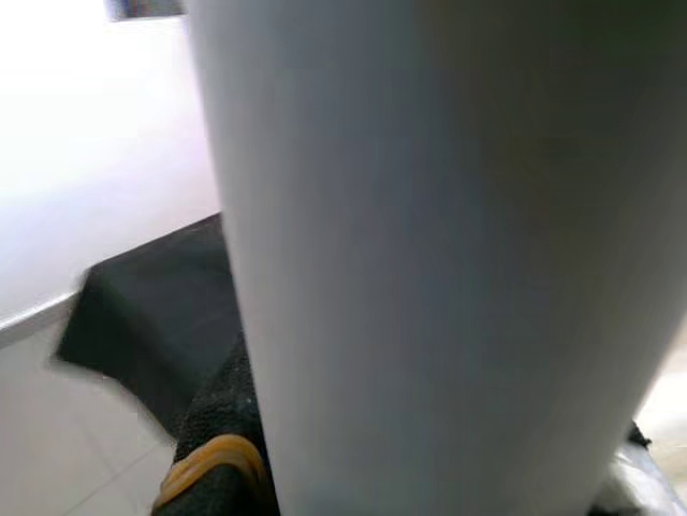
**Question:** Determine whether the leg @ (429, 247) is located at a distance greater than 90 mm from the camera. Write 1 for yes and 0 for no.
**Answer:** 0

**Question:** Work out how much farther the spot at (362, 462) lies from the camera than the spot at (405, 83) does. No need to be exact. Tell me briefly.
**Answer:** 25 mm behind.

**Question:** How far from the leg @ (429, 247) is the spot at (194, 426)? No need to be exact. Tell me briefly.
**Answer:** About 49 mm.

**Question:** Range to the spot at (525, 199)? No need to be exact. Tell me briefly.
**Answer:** Roughly 43 mm.

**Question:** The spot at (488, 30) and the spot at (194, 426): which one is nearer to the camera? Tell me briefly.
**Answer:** The nearer one is the spot at (488, 30).

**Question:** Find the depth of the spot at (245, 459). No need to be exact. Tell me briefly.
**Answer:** 68 mm, roughly.

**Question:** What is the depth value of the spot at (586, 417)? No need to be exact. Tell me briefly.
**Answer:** I'd estimate 61 mm.

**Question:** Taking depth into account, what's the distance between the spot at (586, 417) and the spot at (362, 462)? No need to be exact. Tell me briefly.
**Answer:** roughly 33 mm

